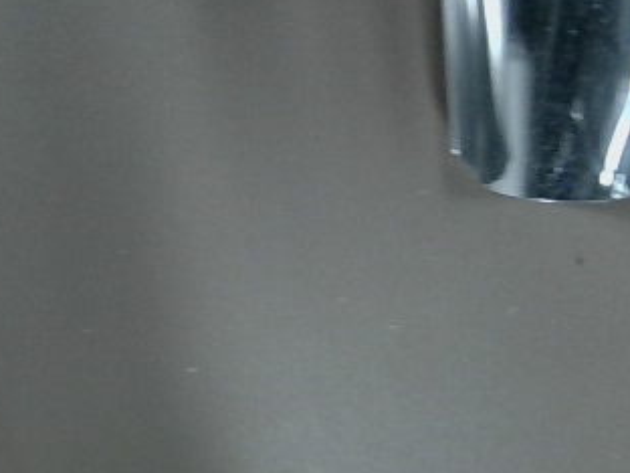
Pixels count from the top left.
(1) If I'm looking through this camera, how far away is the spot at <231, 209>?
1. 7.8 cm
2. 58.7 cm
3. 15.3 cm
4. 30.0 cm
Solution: 4.
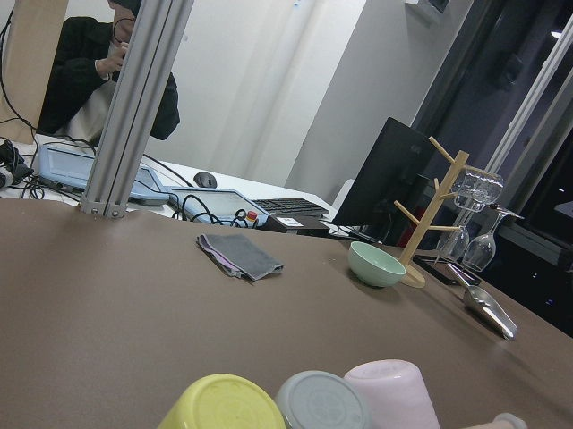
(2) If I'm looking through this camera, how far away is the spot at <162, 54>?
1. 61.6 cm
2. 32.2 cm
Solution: 1.
